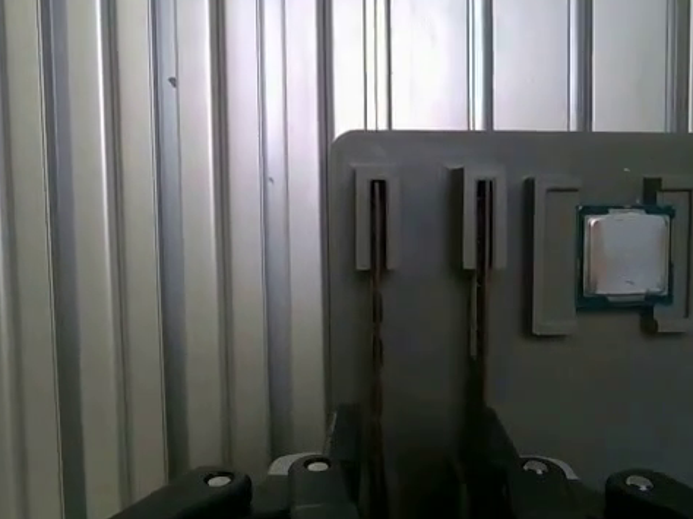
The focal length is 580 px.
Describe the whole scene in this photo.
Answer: A flat grey holder with rounded corners rests on a ridged, silvery metal surface. It holds two thin dark cards standing in slots and a square chip with a silver lid and a blue-green edge. Black gripper parts with round metal fasteners show along the bottom.
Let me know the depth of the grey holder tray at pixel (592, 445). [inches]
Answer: Approx. 8.6 in
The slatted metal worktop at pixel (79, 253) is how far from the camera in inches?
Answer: Approx. 8.6 in
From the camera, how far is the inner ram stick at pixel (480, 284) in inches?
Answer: Approx. 8.0 in
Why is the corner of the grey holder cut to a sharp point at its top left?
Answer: It isn't sharp; that corner is rounded.
